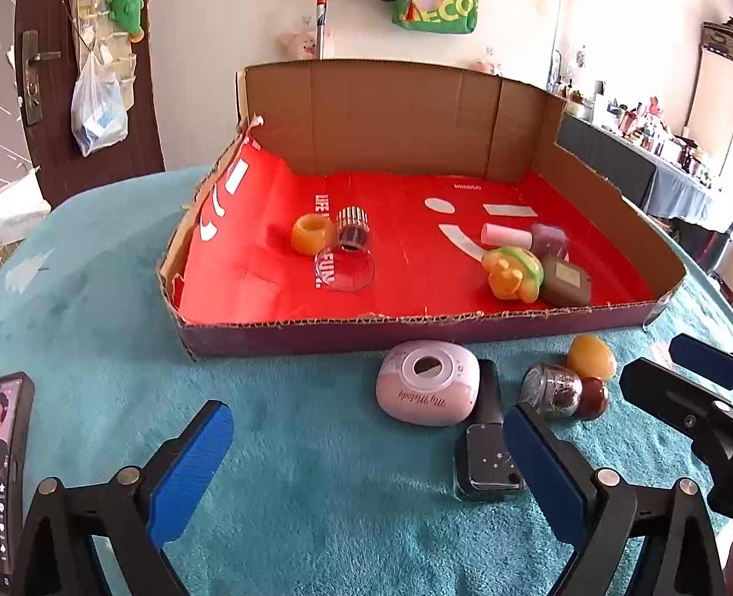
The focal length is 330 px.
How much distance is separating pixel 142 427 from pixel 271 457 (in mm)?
78

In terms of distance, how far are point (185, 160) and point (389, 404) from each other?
151.8cm

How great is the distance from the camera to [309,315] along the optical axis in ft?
0.676

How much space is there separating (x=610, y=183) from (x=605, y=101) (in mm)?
1546

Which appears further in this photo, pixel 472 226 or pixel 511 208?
pixel 511 208

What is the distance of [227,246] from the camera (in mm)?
218

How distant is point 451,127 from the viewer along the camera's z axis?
344 millimetres

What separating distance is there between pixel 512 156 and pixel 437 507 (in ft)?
1.310

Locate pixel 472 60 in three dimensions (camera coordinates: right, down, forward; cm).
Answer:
(45.1, -102.1, 110.9)

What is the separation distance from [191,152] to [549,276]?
1489mm

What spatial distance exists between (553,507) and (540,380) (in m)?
0.101

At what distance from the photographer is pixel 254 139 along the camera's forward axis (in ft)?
1.069

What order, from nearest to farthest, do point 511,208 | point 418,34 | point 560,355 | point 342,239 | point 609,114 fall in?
1. point 560,355
2. point 342,239
3. point 511,208
4. point 418,34
5. point 609,114

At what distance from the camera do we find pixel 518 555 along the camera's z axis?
4.22 inches

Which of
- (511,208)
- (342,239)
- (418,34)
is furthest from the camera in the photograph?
(418,34)

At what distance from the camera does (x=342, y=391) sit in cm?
17.2

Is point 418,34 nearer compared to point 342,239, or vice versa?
point 342,239

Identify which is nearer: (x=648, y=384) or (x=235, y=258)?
(x=648, y=384)

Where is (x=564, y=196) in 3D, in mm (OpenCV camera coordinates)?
(230, -120, 326)

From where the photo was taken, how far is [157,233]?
0.279 m

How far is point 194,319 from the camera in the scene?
161 millimetres

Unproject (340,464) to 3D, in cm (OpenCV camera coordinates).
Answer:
(-1.2, 7.8, 14.2)

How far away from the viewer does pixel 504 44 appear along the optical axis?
41.54 inches
